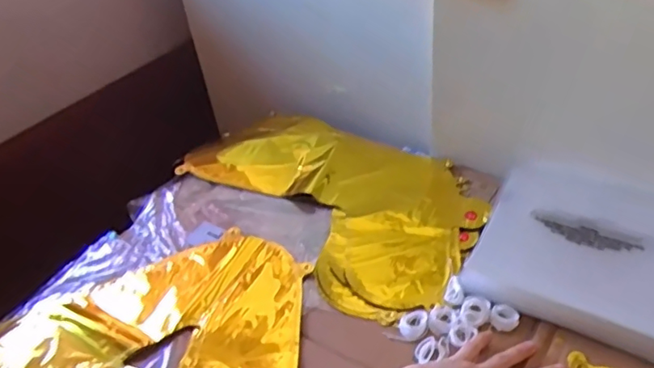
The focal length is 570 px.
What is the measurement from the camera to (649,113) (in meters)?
0.623

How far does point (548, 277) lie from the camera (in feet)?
1.830

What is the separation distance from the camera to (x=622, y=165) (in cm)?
63.8

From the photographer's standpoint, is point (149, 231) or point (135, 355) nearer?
point (135, 355)

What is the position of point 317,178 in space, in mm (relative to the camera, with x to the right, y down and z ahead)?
(-10, -5, 730)

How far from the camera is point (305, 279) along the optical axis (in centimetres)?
60.6

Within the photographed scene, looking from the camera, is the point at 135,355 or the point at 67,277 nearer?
the point at 135,355

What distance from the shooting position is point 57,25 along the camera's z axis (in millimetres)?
1121

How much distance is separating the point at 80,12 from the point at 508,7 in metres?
0.849

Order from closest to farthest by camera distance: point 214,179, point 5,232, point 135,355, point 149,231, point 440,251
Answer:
point 135,355 → point 440,251 → point 149,231 → point 214,179 → point 5,232

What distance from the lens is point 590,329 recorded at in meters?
0.518

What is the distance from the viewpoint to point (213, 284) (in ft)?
2.023

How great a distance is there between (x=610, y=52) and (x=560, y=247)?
0.223 metres

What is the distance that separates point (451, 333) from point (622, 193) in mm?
285

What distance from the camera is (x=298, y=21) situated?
1244 millimetres

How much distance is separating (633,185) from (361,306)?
35.1 cm

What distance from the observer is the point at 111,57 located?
4.296ft

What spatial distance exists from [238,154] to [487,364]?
0.479m

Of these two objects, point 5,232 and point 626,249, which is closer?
point 626,249

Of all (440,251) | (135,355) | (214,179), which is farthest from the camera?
(214,179)

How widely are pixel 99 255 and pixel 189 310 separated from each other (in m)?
0.155

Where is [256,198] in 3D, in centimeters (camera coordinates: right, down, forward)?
(-8.6, 2.1, 73.3)

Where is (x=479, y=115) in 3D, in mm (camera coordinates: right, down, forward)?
(185, -81, 681)
